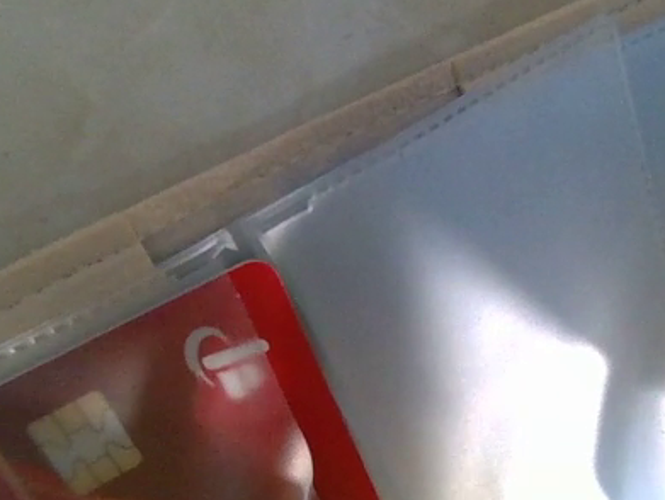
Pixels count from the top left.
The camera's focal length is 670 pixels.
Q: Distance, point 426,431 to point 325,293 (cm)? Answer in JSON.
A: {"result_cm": 2.5}
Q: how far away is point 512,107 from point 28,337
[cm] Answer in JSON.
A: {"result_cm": 6.5}
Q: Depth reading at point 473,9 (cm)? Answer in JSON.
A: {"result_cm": 8.9}
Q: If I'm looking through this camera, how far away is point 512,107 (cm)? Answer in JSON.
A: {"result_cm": 8.6}
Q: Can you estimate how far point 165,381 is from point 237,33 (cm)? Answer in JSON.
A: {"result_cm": 4.1}
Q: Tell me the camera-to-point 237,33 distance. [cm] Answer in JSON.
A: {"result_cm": 8.0}
